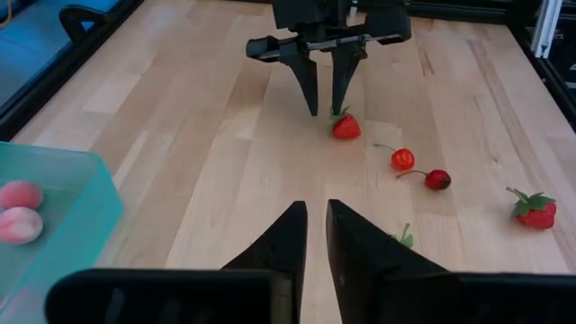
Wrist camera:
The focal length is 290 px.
1. how far is the point at (195, 60) from the point at (210, 92) in real life
Use inches. No need to be exact. Reply in plain English.
The straight-line distance between the point at (210, 92) and the point at (195, 60) is 3 in.
2. Depth reading at the point at (195, 60), in inches? No need to be exact. Reply in plain English.
The point at (195, 60) lies at roughly 18 in from the camera.
3. Pick the nearer of the point at (15, 34) and the point at (121, 169). Reply in plain English.
From the camera's viewpoint, the closer of the point at (15, 34) and the point at (121, 169) is the point at (121, 169).
4. Could you figure out which of the point at (235, 184) and the point at (210, 92) is farther away? Reply in plain English.
From the camera's viewpoint, the farther of the point at (235, 184) and the point at (210, 92) is the point at (210, 92).
5. Looking at this photo, what's the depth of the point at (220, 37), in inches? No need to be exact. Reply in plain English.
From the lens, the point at (220, 37) is about 20 in away.
6. Tell me the distance from the viewpoint to the point at (128, 181). Use inches. No need to be exact. Reply in plain English.
Measured from the camera, the point at (128, 181) is 13 in away.
7. What distance is there between the point at (235, 184) and the point at (15, 34), in inches? No need to be exact. Reply in plain English.
The actual distance between the point at (235, 184) and the point at (15, 34) is close to 115 in.
8. What's the as-the-crow-flies distance from the point at (128, 181) to the point at (220, 37), in inches? No need to be exact. Reply in plain English.
From the point at (128, 181) to the point at (220, 37) it is 12 in.
